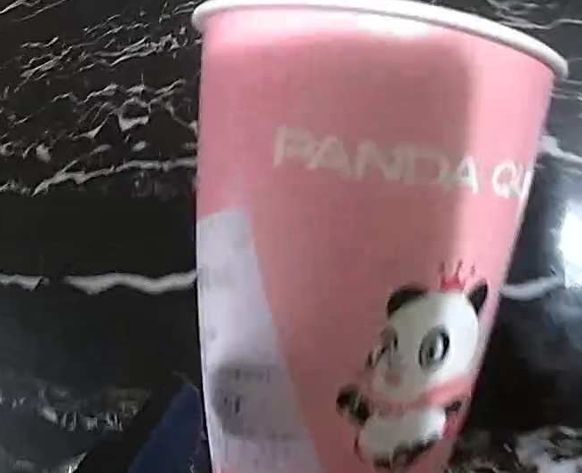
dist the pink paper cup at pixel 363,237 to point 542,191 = 9 centimeters.
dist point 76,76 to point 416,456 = 20 centimeters.
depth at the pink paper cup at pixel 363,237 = 9 centimeters.
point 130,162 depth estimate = 20 centimeters.
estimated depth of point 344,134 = 9 centimeters.
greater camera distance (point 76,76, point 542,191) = Point 76,76.
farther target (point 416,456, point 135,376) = Point 135,376.
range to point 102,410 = 22 centimeters.
